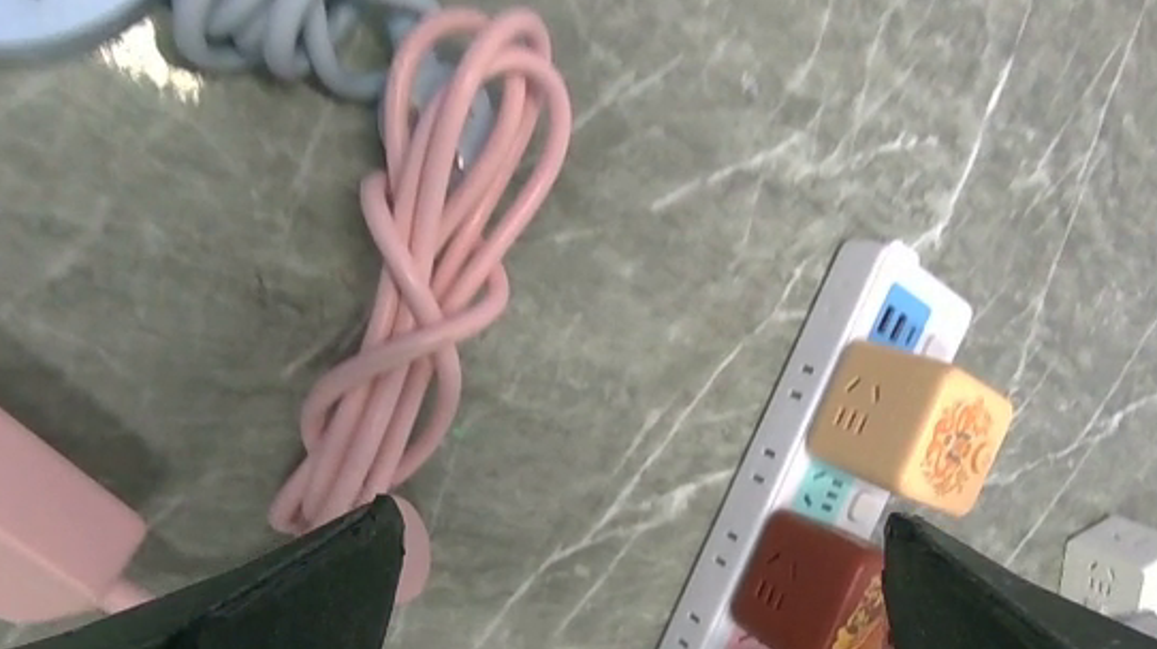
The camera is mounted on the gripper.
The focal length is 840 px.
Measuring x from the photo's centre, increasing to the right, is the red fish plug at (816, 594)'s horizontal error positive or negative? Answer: positive
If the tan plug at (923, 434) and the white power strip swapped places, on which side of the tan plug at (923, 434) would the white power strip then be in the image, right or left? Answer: right
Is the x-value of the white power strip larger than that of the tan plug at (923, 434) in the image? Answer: no
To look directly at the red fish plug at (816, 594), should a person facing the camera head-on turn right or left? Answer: left
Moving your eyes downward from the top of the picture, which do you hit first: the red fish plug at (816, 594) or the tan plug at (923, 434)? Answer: the tan plug
